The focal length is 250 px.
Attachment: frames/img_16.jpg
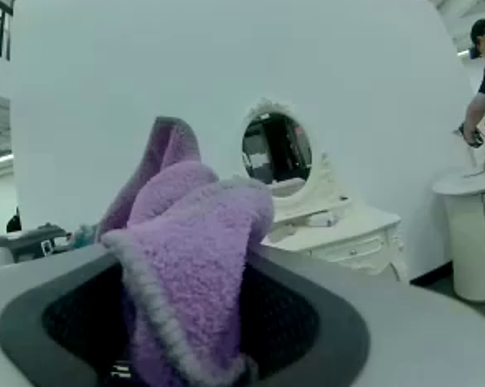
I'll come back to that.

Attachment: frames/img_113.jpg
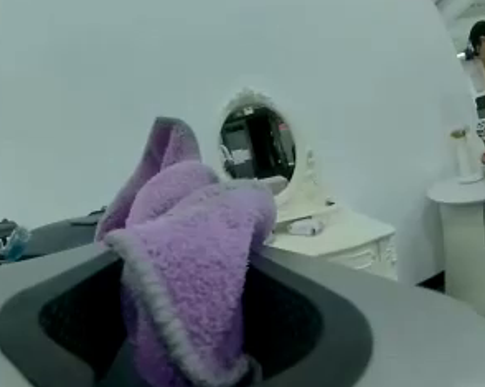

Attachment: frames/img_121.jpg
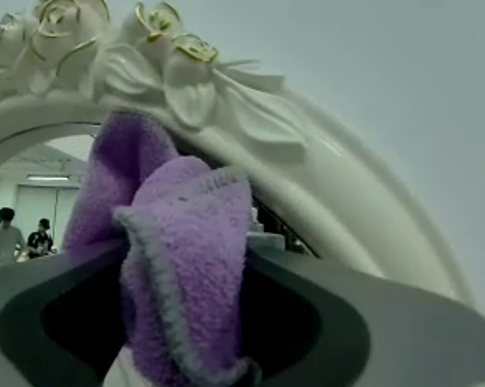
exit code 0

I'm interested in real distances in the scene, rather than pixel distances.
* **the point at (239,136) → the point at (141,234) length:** 0.2ft
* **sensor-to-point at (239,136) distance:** 0.4ft
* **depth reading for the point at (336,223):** 0.4ft
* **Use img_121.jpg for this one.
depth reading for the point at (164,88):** 0.3ft
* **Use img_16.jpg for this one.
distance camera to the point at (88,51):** 5.2ft
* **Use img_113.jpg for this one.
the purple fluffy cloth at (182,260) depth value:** 0.3ft
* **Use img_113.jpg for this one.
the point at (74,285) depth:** 0.2ft
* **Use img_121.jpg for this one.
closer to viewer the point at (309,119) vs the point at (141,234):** the point at (141,234)
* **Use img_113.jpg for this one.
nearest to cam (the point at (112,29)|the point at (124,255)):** the point at (124,255)
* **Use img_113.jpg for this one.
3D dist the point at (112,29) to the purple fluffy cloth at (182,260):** 6.1ft
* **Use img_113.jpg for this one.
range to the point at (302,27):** 4.6ft
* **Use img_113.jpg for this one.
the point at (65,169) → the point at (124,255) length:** 5.8ft
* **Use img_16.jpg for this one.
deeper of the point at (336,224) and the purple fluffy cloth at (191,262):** the point at (336,224)
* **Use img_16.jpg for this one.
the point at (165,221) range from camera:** 0.3ft
